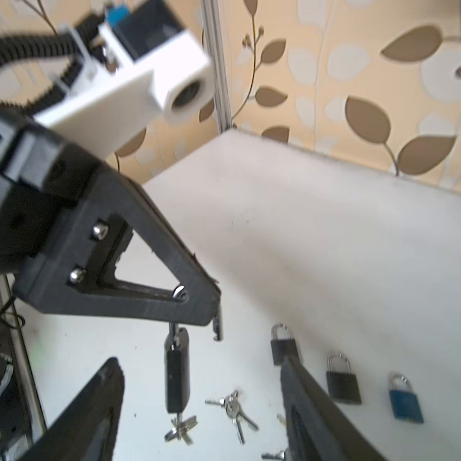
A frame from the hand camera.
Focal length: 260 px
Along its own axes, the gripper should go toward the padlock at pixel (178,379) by 1.0 cm left and 3.2 cm down.
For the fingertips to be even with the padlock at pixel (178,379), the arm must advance 1.9 cm.
